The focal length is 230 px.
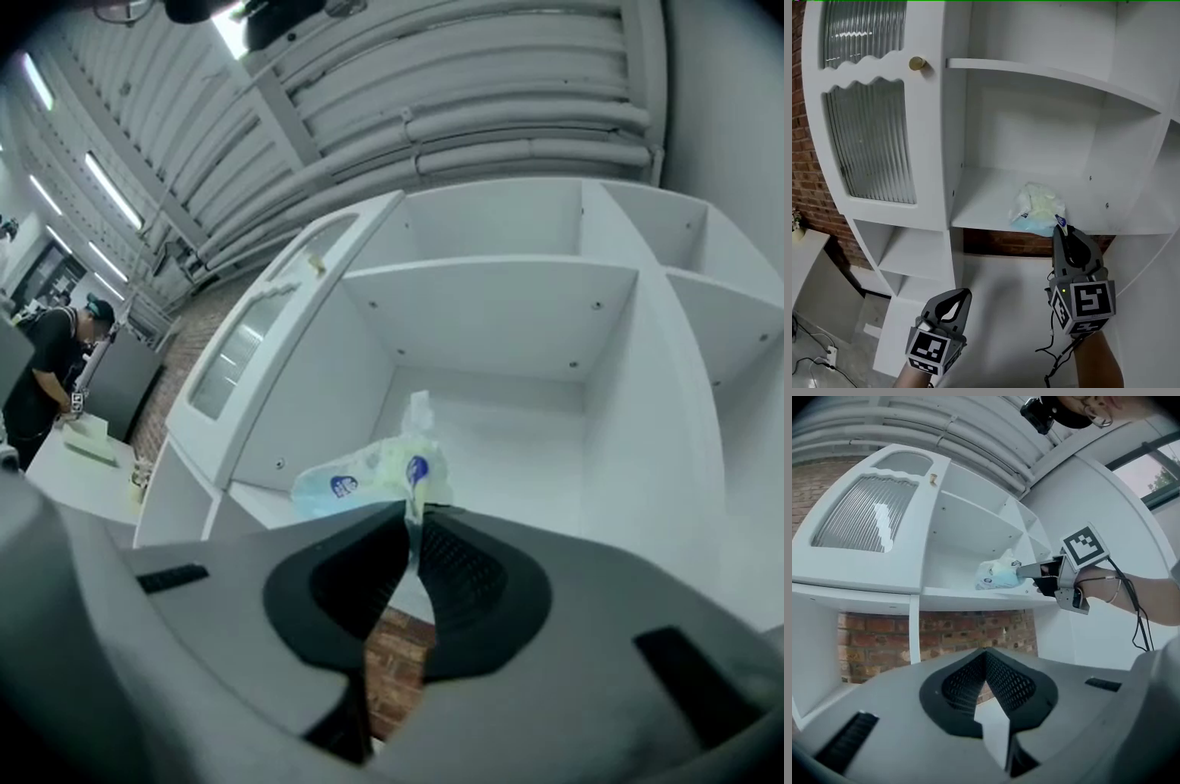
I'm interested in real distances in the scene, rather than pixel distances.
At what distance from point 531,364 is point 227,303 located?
2055 mm

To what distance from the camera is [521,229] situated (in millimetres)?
387

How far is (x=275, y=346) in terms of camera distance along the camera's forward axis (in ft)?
0.874

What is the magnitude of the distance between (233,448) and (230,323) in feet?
0.991

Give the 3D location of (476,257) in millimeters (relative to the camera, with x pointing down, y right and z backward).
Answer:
(-151, 93, -227)

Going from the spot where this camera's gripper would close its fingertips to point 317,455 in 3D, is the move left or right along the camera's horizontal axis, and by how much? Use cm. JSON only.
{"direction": "left", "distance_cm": 11.3}

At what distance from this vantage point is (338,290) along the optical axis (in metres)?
0.322

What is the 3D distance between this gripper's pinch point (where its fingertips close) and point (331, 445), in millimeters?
271

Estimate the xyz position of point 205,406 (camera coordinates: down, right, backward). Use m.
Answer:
(0.022, -0.280, -0.301)

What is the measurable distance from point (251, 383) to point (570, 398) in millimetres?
473

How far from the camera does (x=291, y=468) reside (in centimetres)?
29.1

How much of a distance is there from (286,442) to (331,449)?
0.092m

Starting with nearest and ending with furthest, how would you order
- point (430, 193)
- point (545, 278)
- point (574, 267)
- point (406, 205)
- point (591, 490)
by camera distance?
point (574, 267), point (545, 278), point (591, 490), point (430, 193), point (406, 205)

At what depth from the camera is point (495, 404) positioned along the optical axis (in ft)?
1.254

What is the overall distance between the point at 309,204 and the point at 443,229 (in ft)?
3.552

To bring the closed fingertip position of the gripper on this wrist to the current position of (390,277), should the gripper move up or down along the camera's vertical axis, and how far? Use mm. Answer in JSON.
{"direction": "up", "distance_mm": 204}

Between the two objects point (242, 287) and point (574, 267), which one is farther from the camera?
point (242, 287)

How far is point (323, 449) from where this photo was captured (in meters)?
0.342

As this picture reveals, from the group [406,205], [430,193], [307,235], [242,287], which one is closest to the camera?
[430,193]

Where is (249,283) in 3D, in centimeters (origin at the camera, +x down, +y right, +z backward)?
(-83.6, -113.2, -158.1)

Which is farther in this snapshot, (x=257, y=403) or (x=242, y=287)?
(x=242, y=287)

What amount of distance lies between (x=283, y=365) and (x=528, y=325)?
1.050 feet

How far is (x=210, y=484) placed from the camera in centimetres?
22.6

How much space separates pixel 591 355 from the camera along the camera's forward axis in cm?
26.7

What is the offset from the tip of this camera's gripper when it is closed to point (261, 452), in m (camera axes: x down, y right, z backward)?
(0.018, -0.156, -0.143)

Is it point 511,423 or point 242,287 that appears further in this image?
point 242,287

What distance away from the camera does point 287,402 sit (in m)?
0.277
